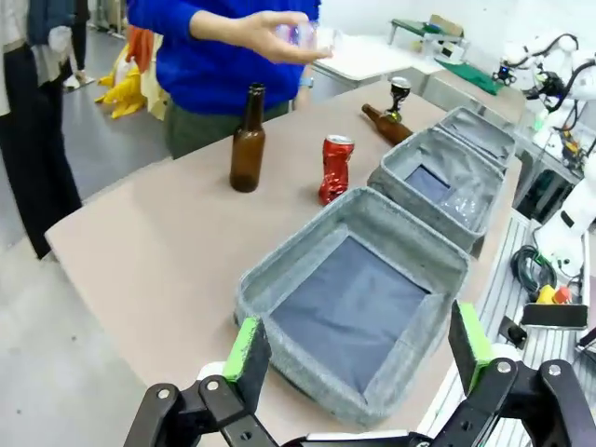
Does the upright brown bottle have a width smaller than 30mm?
no
What should the robot do to move the red can located at <335, 169> to where the upright brown bottle located at <249, 140> is? Give the distances along the camera's left/right, up/down and forward/back. In millimetres, please.
left by 141mm; up by 39mm; back by 47mm
